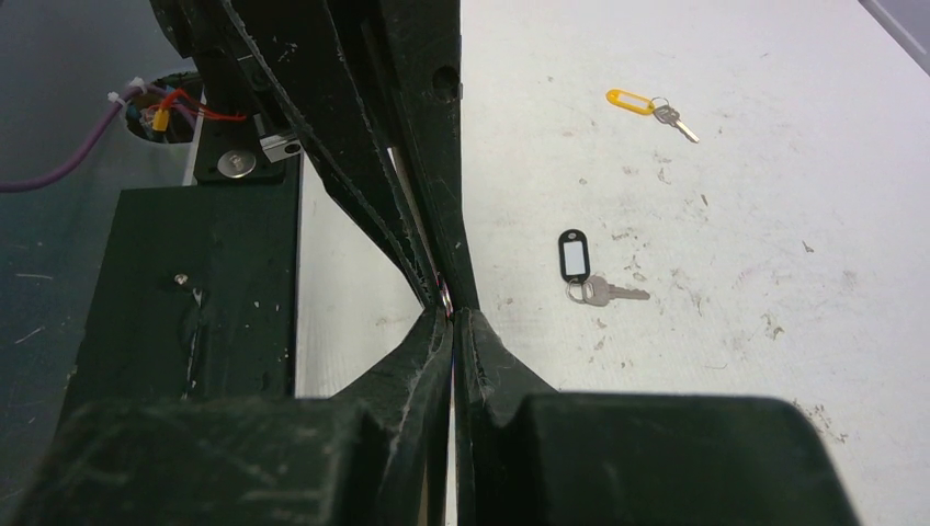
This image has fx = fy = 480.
**Question:** Viewed in portrait after an anticlockwise quarter-turn, does the silver key at pixel [667, 114] lie toward the bottom or top?
**Answer:** top

**Question:** Which of the gripper's sides, left or right, faces away from the yellow tag at pixel [634, 103] from the wrist camera's view?
**Answer:** left

**Question:** Dragging the yellow tag at pixel [634, 103] to the right in the image: away from the centre or toward the centre?
**Answer:** away from the centre

**Question:** Holding the gripper still, which way must the silver key at pixel [667, 114] be shifted, right or left as the camera sees it, to end up at the gripper?
**Answer:** left

